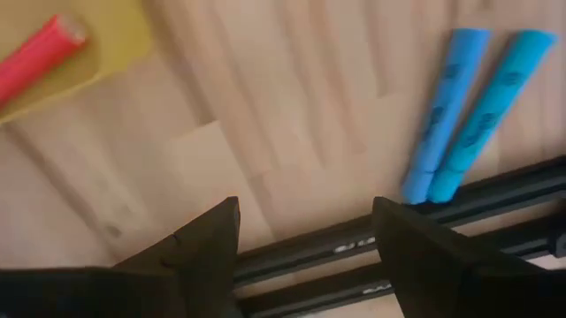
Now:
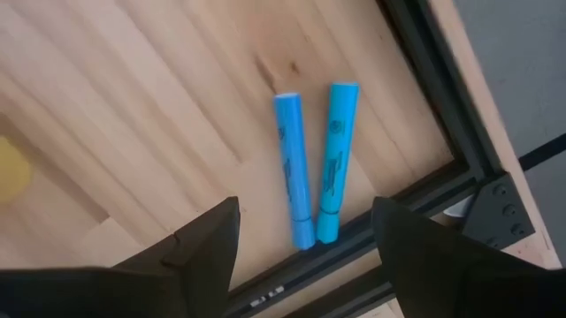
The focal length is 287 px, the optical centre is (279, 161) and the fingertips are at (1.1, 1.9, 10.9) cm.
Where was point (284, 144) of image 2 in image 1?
[451, 85]
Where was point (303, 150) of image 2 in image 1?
[465, 97]
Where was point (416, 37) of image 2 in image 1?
out of view
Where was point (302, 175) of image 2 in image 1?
[451, 124]
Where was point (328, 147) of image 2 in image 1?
[487, 100]
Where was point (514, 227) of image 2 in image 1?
out of view
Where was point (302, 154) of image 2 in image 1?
[462, 100]
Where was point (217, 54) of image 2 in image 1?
out of view
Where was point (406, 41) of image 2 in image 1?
out of view
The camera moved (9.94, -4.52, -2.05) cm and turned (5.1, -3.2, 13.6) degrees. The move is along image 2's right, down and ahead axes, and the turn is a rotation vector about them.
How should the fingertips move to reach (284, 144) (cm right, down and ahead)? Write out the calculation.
In image 1: (451, 85)
Lens distortion: small
With the camera's turn undone = (451, 85) rotated by (-5.1, 3.2, -13.6) degrees = (448, 69)
Shift in x = 448 − 284 = 164 px
Pixels from centre = 448 − 279 = 169 px
Depth = (focal length × move right − pixels from centre × move ahead) / shift = (287 × 9.94 − 169 × (-2.05)) / 164 = (2852.78 − (-346.45)) / 164 = 3199.23 / 164 = 19.5 cm
Right of the camera = (x − centre x) × depth / focal length = (284 − 279) × 19.5 / 287 = 0.3 cm
Down from the camera = (y − centre y) × depth / focal length = (144 − 161) × 19.5 / 287 = -1.2 cm
Offset = (right, down, depth) − fingertips = (0.3, -1.2, 19.5) − (1.1, 1.9, 10.9) = (-0.8, -3.1, 8.6) cm
Between the fingers? no
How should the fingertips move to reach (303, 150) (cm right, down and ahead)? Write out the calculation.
In image 1: (465, 97)
Lens distortion: small
With the camera's turn undone = (465, 97) rotated by (-5.1, 3.2, -13.6) degrees = (466, 77)
Shift in x = 466 − 303 = 163 px
Pixels from centre = 466 − 279 = 187 px
Depth = (focal length × move right − pixels from centre × move ahead) / shift = (287 × 9.94 − 187 × (-2.05)) / 163 = (2852.78 − (-383.35)) / 163 = 3236.13 / 163 = 19.9 cm
Right of the camera = (x − centre x) × depth / focal length = (303 − 279) × 19.9 / 287 = 1.7 cm
Down from the camera = (y − centre y) × depth / focal length = (150 − 161) × 19.9 / 287 = -0.8 cm
Offset = (right, down, depth) − fingertips = (1.7, -0.8, 19.9) − (1.1, 1.9, 10.9) = (0.6, -2.7, 9.0) cm
Between the fingers? no
